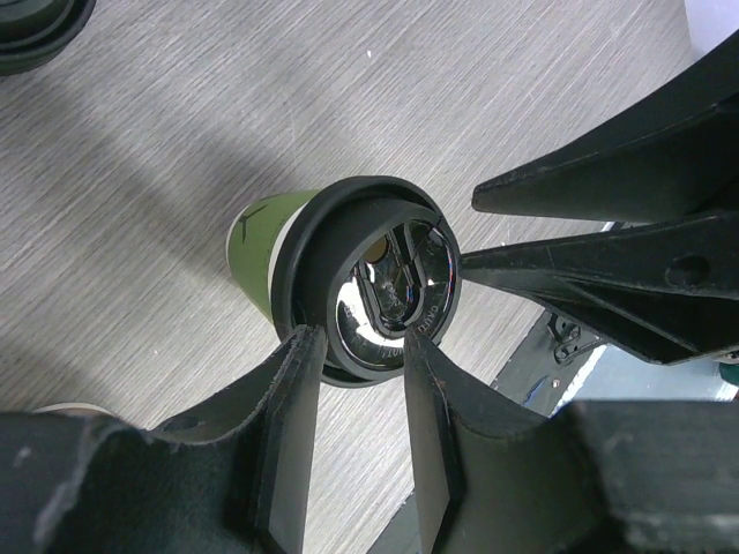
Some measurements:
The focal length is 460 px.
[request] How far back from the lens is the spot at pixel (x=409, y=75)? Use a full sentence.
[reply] The image puts the spot at pixel (x=409, y=75) at a depth of 30.6 cm.
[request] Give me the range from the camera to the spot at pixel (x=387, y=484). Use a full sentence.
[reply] From the viewpoint of this photo, the spot at pixel (x=387, y=484) is 37.1 cm away.
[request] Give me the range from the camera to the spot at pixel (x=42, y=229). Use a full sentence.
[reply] The spot at pixel (x=42, y=229) lies at roughly 21.0 cm from the camera.
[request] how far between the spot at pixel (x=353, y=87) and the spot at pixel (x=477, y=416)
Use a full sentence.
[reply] A straight line from the spot at pixel (x=353, y=87) to the spot at pixel (x=477, y=416) would be 25.5 cm long.
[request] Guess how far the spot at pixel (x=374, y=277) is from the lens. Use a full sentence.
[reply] The z-distance from the camera to the spot at pixel (x=374, y=277) is 17.3 cm.
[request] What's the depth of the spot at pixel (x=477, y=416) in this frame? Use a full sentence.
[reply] The camera sees the spot at pixel (x=477, y=416) at a depth of 7.6 cm.
